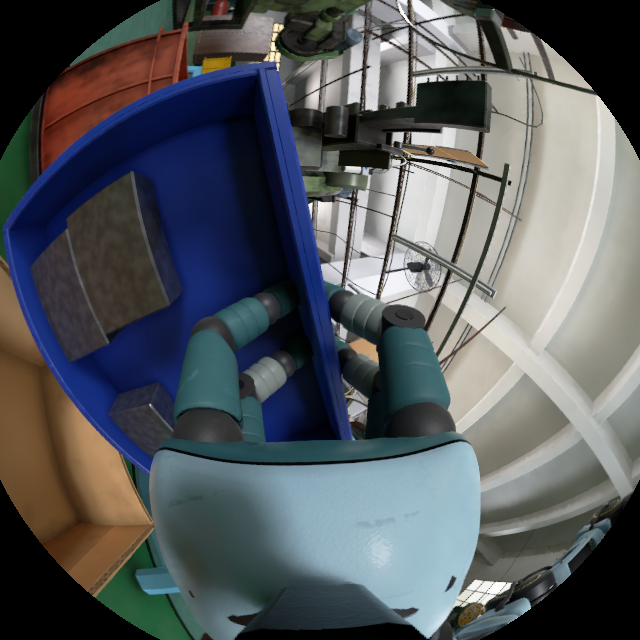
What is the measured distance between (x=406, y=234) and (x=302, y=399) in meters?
5.803

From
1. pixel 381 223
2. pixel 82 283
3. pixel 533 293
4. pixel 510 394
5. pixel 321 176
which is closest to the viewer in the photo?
pixel 82 283

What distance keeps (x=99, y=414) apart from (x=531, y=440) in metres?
6.243

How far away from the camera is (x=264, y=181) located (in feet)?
0.316

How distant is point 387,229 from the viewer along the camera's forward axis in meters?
5.516

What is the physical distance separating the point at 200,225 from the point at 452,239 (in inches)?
201.14

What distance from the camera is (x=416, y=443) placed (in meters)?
0.034

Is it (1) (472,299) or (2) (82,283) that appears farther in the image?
(1) (472,299)

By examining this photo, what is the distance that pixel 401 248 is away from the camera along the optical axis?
5.305m

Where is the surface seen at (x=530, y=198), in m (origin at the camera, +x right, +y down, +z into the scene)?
(3.670, -2.119, 2.013)

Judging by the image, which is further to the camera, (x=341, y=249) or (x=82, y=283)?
(x=341, y=249)

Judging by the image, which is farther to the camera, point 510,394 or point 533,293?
point 510,394

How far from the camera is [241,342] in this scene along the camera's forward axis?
8.2cm

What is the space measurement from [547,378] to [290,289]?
14.389ft

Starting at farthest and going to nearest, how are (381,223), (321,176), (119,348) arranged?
(381,223), (321,176), (119,348)

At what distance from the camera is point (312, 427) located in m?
0.184

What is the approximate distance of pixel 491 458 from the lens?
3677 mm

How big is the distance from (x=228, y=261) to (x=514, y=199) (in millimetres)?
4707

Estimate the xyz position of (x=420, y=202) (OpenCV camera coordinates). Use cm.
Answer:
(241.2, -282.0, 425.5)

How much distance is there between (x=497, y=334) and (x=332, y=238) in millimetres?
3655

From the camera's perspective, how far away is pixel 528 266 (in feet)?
8.257

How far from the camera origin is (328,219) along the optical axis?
4.391 meters

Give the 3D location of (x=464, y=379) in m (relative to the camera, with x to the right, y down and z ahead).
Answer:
(3.635, 1.497, 4.439)
